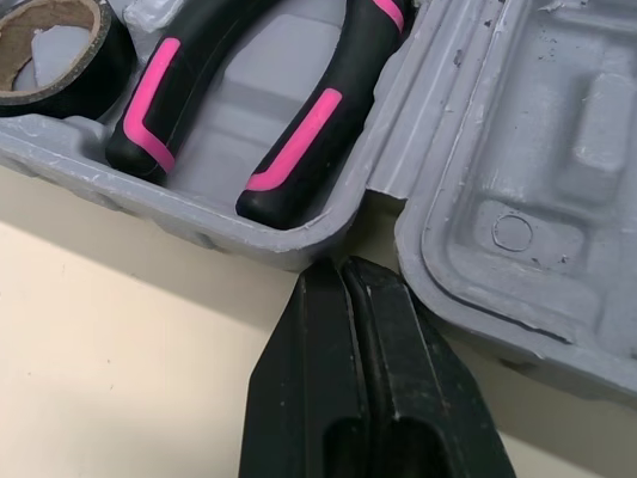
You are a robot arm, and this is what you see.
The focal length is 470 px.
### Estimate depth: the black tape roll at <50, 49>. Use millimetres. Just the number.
116

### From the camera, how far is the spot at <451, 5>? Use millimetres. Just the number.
102

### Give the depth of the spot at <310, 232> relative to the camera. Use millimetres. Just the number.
82

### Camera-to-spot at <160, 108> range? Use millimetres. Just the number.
99

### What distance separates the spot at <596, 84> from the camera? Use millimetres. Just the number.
100

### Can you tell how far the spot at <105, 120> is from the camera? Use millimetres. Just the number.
113

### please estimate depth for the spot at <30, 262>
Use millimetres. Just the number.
107

